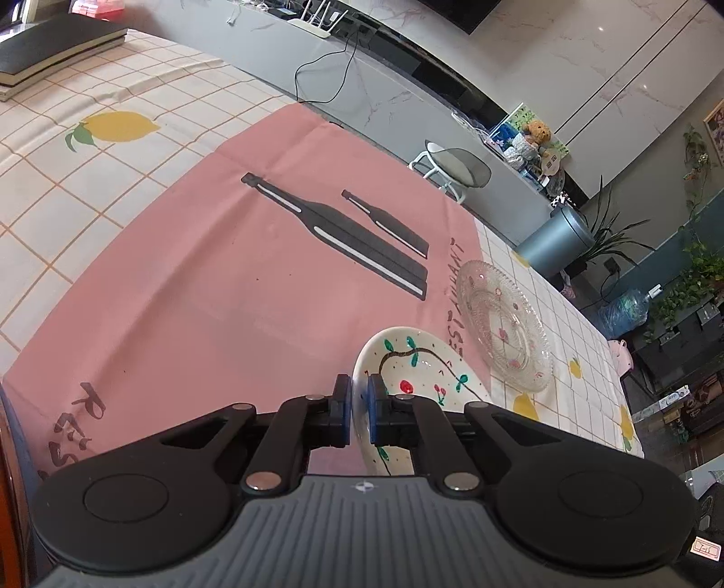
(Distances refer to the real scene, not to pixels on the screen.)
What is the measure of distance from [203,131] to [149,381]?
0.217 meters

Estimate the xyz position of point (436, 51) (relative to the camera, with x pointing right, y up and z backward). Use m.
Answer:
(0.345, 1.180, -1.243)

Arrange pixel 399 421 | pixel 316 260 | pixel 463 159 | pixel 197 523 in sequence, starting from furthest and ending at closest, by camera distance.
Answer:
pixel 463 159 → pixel 316 260 → pixel 399 421 → pixel 197 523

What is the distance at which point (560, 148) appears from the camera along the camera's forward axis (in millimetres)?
1429

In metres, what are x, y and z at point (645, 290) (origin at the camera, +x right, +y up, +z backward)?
(2.148, 0.087, -1.902)

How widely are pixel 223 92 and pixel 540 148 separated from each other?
164.6 cm

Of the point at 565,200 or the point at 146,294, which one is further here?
the point at 565,200

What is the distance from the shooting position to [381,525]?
4.8 centimetres

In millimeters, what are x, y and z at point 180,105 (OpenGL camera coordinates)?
(-171, 184, -243)

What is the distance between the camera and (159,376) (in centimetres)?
13.4

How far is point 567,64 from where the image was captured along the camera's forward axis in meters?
1.111

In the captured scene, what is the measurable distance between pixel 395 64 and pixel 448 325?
1.581 m

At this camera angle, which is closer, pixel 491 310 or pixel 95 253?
pixel 95 253

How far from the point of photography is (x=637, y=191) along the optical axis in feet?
4.825

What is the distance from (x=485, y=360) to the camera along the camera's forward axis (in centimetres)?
27.6

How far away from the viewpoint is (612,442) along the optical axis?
35.4cm

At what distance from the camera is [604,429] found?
0.356 m

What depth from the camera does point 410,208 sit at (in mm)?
348

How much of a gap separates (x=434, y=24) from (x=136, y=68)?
4.854ft

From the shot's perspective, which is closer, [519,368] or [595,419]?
[519,368]

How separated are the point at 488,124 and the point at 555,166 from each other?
0.420 m

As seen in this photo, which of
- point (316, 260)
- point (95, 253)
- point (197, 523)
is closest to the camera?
point (197, 523)

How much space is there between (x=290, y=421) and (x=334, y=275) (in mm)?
154
